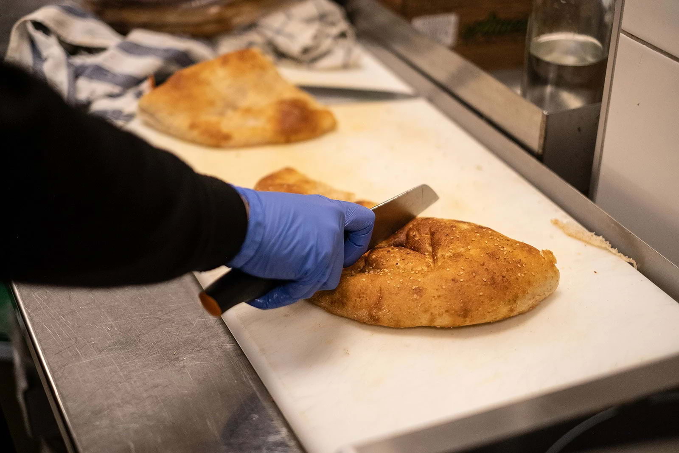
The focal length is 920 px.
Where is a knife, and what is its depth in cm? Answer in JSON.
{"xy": [259, 286], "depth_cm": 80.9}
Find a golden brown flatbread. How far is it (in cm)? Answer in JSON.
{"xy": [434, 272], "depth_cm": 86.2}
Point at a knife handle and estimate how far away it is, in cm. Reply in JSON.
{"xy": [234, 291], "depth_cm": 78.2}
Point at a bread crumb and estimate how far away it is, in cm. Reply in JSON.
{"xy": [590, 238], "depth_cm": 95.6}
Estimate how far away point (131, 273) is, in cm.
72.8
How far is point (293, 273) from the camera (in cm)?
81.5
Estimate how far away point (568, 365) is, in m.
0.820
